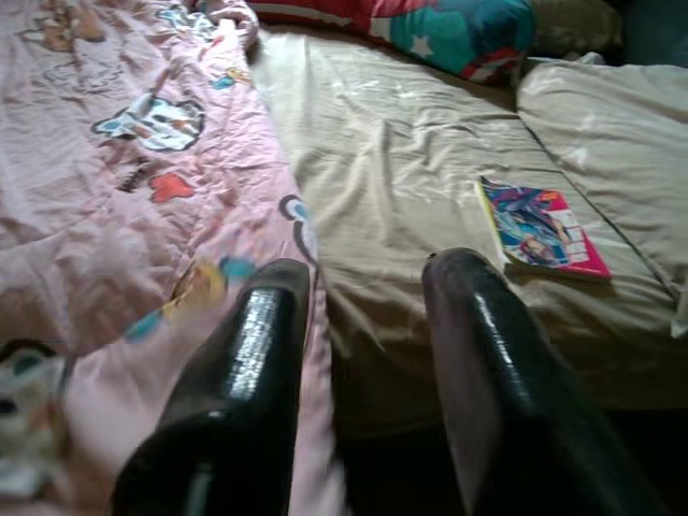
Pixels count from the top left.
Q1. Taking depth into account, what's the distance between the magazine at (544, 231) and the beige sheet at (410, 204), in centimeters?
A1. The magazine at (544, 231) and the beige sheet at (410, 204) are 20.7 cm apart.

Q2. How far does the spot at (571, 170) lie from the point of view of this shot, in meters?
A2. The estimated depth of the spot at (571, 170) from the camera is 0.767 m.

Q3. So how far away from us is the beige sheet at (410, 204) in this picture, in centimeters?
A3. From the viewpoint of this photo, the beige sheet at (410, 204) is 67.1 cm away.

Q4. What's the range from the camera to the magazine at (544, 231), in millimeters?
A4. The magazine at (544, 231) lies at roughly 645 mm from the camera.

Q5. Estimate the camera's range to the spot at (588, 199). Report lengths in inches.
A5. The distance between the lens and the spot at (588, 199) is 28.2 in.

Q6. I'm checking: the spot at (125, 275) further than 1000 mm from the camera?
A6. no

